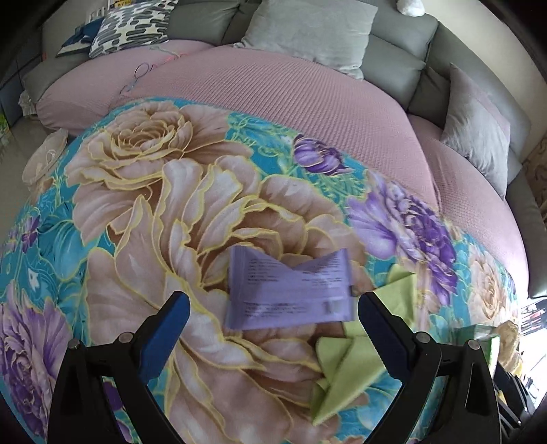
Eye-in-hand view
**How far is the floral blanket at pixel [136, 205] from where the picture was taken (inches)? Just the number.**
6.4

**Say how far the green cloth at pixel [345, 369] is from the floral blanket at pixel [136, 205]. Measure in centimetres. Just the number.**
22.7

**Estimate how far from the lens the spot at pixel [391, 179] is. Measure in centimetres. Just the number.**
27.5

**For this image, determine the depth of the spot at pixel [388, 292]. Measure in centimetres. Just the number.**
17.9

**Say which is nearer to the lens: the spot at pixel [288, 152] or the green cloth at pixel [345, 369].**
green cloth at pixel [345, 369]

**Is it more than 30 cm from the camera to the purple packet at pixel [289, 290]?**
no

